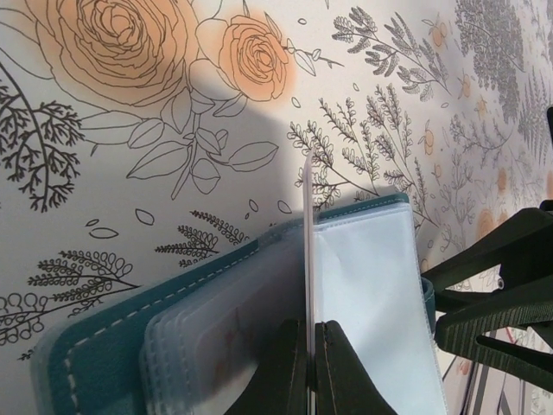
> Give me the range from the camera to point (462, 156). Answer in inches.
About 9.0 in.
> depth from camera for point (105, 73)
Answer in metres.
About 0.090 m.
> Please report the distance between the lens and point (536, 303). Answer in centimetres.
About 14.0 cm.
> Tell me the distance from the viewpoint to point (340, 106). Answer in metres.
About 0.148 m.
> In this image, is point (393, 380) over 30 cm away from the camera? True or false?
False.
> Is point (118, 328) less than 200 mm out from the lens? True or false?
True.
